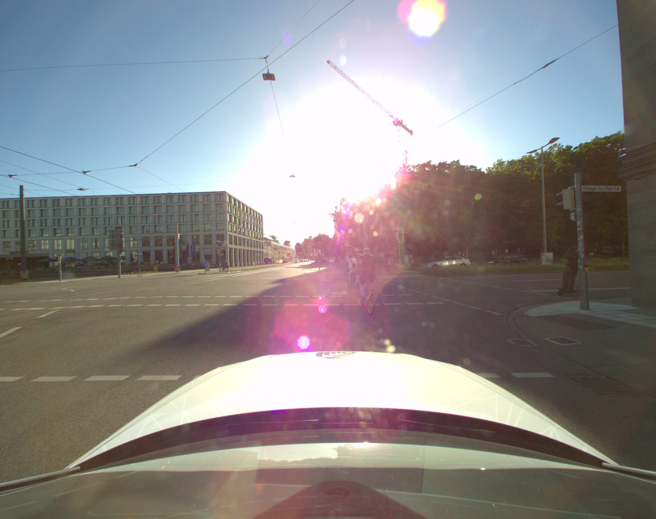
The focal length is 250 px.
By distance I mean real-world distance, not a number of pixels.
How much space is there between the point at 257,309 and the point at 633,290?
32.4ft

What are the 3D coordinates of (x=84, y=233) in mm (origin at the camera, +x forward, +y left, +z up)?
(74713, 75448, 7348)

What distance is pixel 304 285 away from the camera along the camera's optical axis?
13956 millimetres

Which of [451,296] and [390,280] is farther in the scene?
[390,280]

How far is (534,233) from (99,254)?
106207mm

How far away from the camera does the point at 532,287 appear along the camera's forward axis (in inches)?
420

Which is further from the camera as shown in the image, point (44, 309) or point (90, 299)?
point (90, 299)

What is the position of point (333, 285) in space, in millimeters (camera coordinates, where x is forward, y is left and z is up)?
(13527, -41, -1475)

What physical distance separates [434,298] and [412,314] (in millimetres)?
2762

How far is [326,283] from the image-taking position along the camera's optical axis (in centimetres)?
1460

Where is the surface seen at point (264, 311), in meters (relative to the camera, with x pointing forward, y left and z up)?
(7.27, 2.01, -1.55)

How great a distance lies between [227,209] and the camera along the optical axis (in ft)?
245

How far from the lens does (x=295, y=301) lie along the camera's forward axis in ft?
28.9

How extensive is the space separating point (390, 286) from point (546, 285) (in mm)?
6738

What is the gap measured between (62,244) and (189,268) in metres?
48.6

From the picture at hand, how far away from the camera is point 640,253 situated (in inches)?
235

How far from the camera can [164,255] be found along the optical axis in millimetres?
74191

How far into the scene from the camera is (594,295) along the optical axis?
847 centimetres

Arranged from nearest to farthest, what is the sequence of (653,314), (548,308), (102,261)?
(653,314)
(548,308)
(102,261)

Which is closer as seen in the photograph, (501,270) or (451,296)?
(451,296)

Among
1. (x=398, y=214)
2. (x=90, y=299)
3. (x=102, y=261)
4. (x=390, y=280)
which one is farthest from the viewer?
(x=102, y=261)

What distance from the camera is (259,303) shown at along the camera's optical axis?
336 inches

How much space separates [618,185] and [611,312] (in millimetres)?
3248
